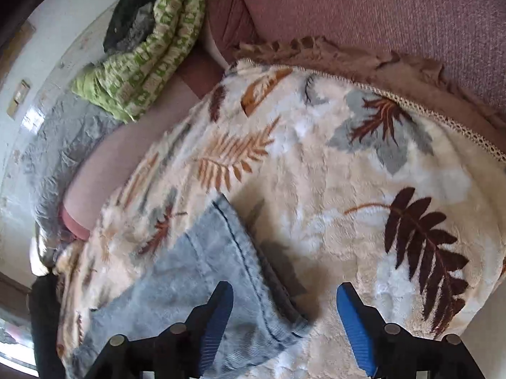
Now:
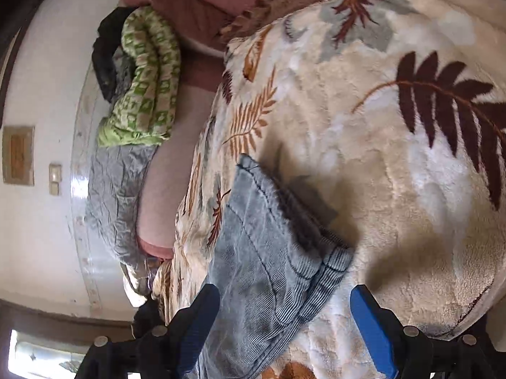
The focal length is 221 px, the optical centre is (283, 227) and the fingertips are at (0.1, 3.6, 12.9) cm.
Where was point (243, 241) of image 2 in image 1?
[192, 275]
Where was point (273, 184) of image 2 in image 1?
[251, 242]
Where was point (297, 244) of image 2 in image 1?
[277, 313]
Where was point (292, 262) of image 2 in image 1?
[269, 325]
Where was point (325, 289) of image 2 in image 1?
[282, 348]
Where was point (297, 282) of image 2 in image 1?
[268, 341]
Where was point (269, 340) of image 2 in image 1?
[213, 377]
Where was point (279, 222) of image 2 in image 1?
[257, 285]
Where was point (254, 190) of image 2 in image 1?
[225, 236]
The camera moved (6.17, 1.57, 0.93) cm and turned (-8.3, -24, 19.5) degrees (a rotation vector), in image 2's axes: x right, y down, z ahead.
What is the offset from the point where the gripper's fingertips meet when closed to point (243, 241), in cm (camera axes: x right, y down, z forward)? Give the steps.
Match in image 1: (192, 275)
Lens distortion: small
Corrected for the turn = (192, 275) rotated by (8.3, 24, -19.5) degrees = (303, 251)
Disparity in x = 303 − 243 = 60 px
Pixels from centre = 303 − 283 = 20 px
Depth = (focal length × move right − pixels from centre × move ahead) / disparity = (221 × 6.17 − 20 × 0.93) / 60 = (1363.57 − 18.6) / 60 = 1344.97 / 60 = 22.4 cm
Right of the camera = (x − centre x) × depth / focal length = (243 − 283) × 22.4 / 221 = -4.1 cm
Down from the camera = (y − centre y) × depth / focal length = (241 − 227) × 22.4 / 221 = 1.4 cm
From the fingertips = (right, down, depth) − fingertips = (-4.1, 1.4, 22.4) − (0.1, 3.6, 12.9) = (-4.2, -2.2, 9.5) cm
Would closing now pinch that exact spot? no
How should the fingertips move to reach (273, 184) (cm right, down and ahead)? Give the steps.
Match in image 1: (251, 242)
Lens distortion: small
Corrected for the turn = (251, 242) rotated by (8.3, 24, -19.5) degrees = (345, 204)
Disparity in x = 345 − 273 = 72 px
Pixels from centre = 345 − 283 = 62 px
Depth = (focal length × move right − pixels from centre × move ahead) / disparity = (221 × 6.17 − 62 × 0.93) / 72 = (1363.57 − 57.66) / 72 = 1305.91 / 72 = 18.1 cm
Right of the camera = (x − centre x) × depth / focal length = (273 − 283) × 18.1 / 221 = -0.8 cm
Down from the camera = (y − centre y) × depth / focal length = (184 − 227) × 18.1 / 221 = -3.5 cm
From the fingertips = (right, down, depth) − fingertips = (-0.8, -3.5, 18.1) − (0.1, 3.6, 12.9) = (-0.9, -7.1, 5.2) cm
Would closing now pinch that exact spot? no
